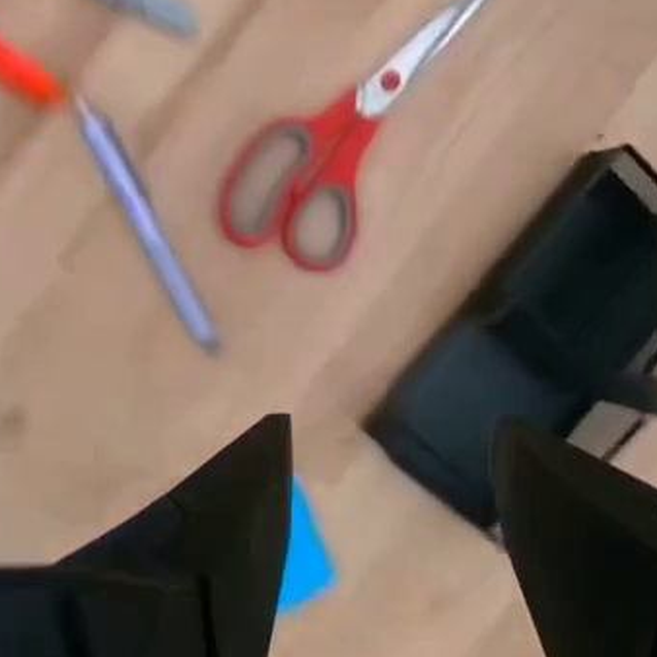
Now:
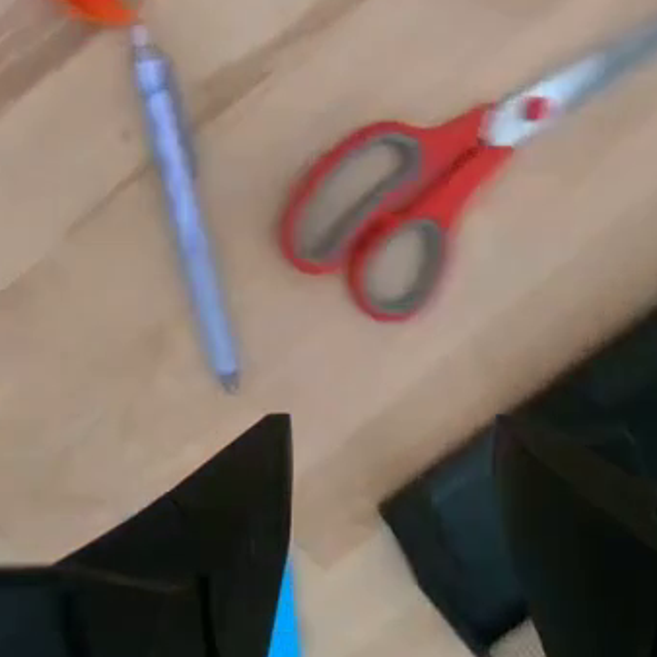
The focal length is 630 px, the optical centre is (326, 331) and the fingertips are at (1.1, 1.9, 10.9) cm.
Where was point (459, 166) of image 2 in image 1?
[344, 139]
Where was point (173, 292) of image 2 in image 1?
[152, 287]
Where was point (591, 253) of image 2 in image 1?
[473, 180]
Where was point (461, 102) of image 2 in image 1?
[332, 90]
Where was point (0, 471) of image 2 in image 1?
[52, 464]
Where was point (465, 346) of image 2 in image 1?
[394, 280]
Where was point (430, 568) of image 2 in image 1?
[424, 471]
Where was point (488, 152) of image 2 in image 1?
[364, 123]
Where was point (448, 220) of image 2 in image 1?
[349, 183]
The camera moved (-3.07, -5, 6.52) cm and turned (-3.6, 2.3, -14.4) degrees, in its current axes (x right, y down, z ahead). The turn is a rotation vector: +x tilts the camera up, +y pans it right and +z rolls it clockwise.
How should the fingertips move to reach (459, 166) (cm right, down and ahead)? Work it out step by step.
Match in image 1: (344, 139)
Lens distortion: small
With the camera's turn undone = (344, 139) rotated by (3.6, -2.3, 14.4) degrees = (372, 103)
Shift in x = 372 − 459 = -87 px
Pixels from centre = 372 − 326 = 46 px
Depth = (focal length × move right − pixels from centre × move ahead) / shift = (630 × (-3.07) − 46 × 6.52) / (-87) = (-1934.1 − 299.92) / (-87) = -2234.02 / (-87) = 25.7 cm
Right of the camera = (x − centre x) × depth / focal length = (459 − 326) × 25.7 / 630 = 5.4 cm
Down from the camera = (y − centre y) × depth / focal length = (166 − 331) × 25.7 / 630 = -6.7 cm
Offset = (right, down, depth) − fingertips = (5.4, -6.7, 25.7) − (1.1, 1.9, 10.9) = (4.3, -8.6, 14.8) cm
Would the fingertips close on that exact spot? no
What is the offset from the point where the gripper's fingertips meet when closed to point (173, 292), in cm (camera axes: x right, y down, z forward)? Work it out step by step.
Match in image 1: (152, 287)
Lens distortion: small
With the camera's turn undone = (152, 287) rotated by (3.6, -2.3, 14.4) degrees = (145, 201)
Shift in y = 201 − 292 = -91 px
Pixels from centre = 201 − 331 = -130 px
Depth = (focal length × move down − pixels from centre × move ahead) / shift = (630 × (-5) − (-130) × 6.52) / (-91) = (-3150 − (-847.6)) / (-91) = -2302.4 / (-91) = 25.3 cm
Right of the camera = (x − centre x) × depth / focal length = (173 − 326) × 25.3 / 630 = -6.1 cm
Down from the camera = (y − centre y) × depth / focal length = (292 − 331) × 25.3 / 630 = -1.6 cm
Offset = (right, down, depth) − fingertips = (-6.1, -1.6, 25.3) − (1.1, 1.9, 10.9) = (-7.2, -3.5, 14.4) cm
Would the fingertips close on that exact spot? no
